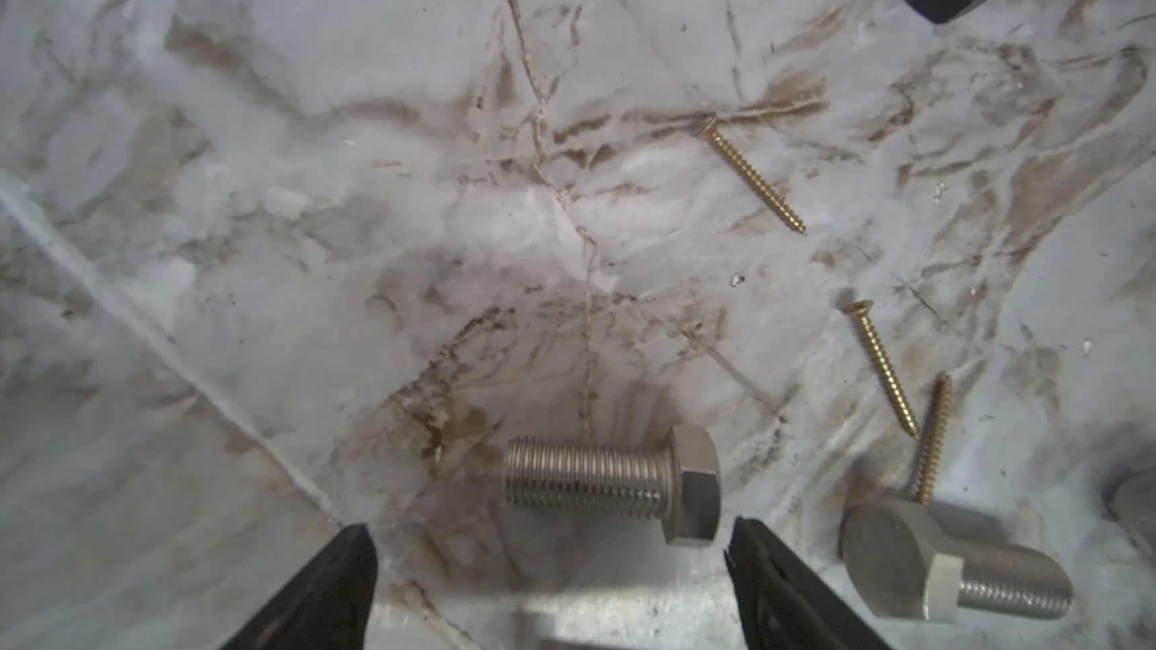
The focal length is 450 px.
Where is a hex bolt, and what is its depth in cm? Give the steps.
Position in the image: (663, 482)
Opposite edges: (504, 490), (719, 484)
Span in pixels = √((719 − 504)² + (490 − 484)²) = 215 px
Real span ≈ 5.1 cm
Distance from the camera = focal length × real span ÷ span in pixels = 450 × 5.1 ÷ 215 = 10.7 cm
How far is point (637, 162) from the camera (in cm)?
12.6
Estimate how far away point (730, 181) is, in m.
0.127
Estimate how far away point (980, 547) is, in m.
0.114
